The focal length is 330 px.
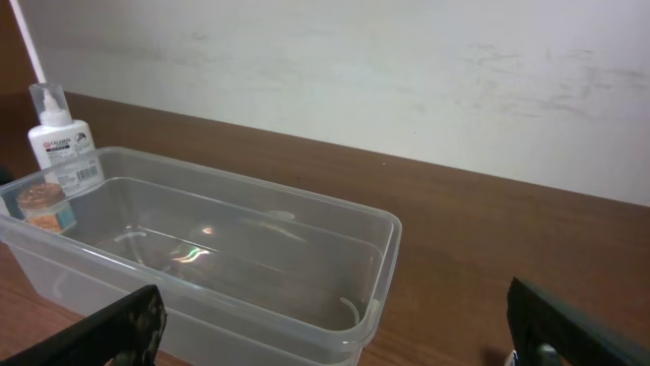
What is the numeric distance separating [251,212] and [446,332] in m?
0.212

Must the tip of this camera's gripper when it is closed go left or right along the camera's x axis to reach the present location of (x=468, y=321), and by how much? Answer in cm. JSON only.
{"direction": "right", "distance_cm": 13.7}

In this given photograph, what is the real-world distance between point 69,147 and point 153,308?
17.04 inches

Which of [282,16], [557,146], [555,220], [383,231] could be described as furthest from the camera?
[282,16]

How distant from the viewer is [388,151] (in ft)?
2.094

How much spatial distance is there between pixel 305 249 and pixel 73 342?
0.261 m

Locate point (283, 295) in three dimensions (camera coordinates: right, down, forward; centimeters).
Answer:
(-3.7, 10.9, 31.5)

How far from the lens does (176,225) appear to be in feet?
1.211

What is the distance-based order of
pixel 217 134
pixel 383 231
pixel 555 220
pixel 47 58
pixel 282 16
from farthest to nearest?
pixel 47 58 → pixel 217 134 → pixel 282 16 → pixel 555 220 → pixel 383 231

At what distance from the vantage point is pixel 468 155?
1.921 feet

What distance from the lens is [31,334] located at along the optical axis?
265 mm

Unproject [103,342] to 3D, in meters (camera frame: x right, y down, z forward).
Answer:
(-0.043, 0.032, 0.064)

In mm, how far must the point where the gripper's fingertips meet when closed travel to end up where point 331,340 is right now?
92

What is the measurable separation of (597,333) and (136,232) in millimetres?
415

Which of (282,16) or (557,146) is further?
(282,16)

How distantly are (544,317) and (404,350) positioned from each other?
22.9cm

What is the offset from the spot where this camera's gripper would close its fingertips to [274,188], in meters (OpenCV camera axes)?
(-0.043, -0.029, 0.207)

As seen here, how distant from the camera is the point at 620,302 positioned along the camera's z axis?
0.339 meters

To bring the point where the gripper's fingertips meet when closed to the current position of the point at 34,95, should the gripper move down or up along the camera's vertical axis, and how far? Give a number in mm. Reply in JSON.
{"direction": "up", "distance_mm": 136}

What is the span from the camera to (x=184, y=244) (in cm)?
36.8

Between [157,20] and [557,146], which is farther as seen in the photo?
[157,20]

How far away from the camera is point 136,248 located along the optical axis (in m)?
0.357

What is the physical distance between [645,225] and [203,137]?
0.750 meters

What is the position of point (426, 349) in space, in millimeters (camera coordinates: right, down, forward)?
(88, 142, 277)

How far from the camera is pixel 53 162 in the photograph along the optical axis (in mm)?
401

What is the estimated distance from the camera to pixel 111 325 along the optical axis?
0.228 ft

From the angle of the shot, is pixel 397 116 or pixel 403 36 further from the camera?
pixel 397 116
